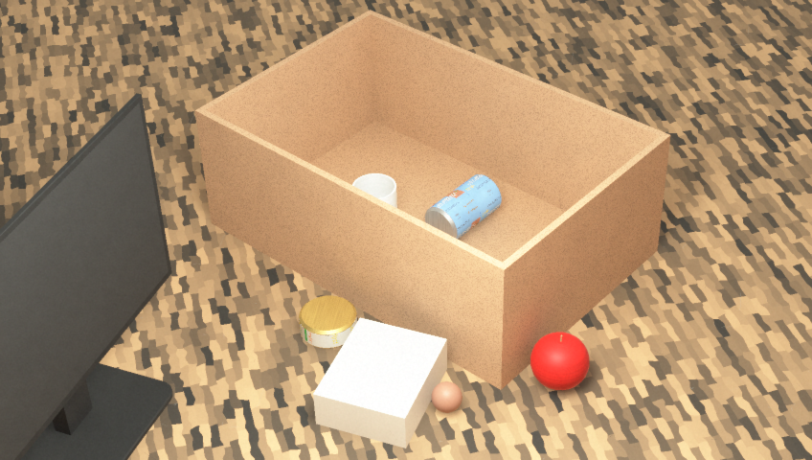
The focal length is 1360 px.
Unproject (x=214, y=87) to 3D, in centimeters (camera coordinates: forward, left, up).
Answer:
(255.7, 36.0, 26.7)

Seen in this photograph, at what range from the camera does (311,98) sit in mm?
2285

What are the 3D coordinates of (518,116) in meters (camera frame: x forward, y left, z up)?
(2.195, -0.181, 0.183)

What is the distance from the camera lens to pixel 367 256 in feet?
6.49

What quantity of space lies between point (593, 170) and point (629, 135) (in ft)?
0.36

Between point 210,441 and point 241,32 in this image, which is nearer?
point 210,441

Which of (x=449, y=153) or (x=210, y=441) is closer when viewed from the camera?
(x=210, y=441)

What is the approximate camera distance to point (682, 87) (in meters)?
2.52

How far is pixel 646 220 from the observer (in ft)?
6.79

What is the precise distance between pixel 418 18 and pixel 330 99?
1.598ft

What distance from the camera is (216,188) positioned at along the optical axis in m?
2.17

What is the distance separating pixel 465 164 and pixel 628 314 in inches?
17.76

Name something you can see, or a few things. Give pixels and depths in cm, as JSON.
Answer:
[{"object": "ball", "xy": [446, 397], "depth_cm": 185.7}]

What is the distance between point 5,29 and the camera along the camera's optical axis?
274.9 centimetres

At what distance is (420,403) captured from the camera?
185.7 centimetres

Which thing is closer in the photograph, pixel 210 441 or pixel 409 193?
pixel 210 441

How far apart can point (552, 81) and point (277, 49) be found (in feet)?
1.78

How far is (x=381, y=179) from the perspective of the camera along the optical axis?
2.16 m
